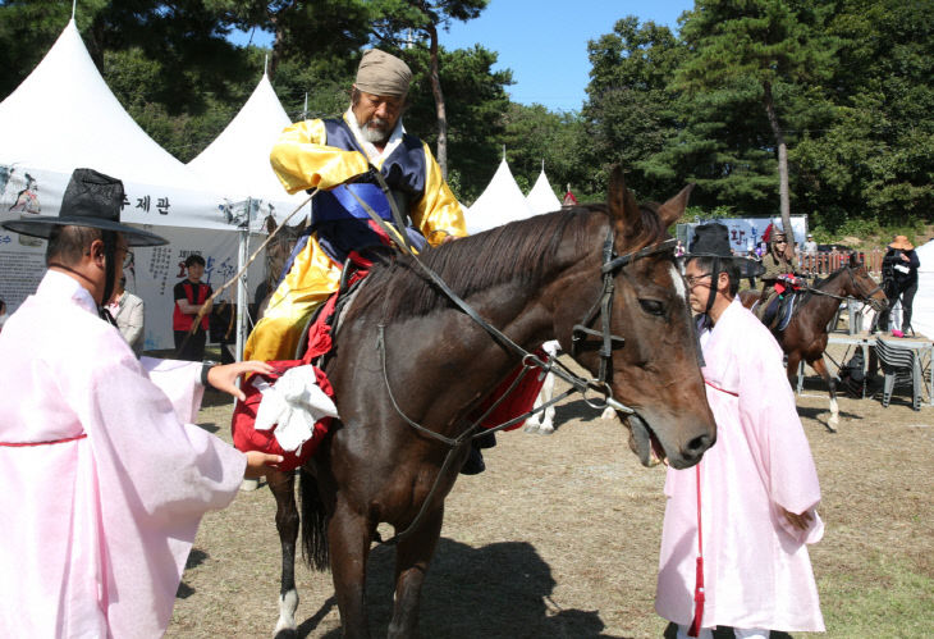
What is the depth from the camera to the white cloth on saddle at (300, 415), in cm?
216.8
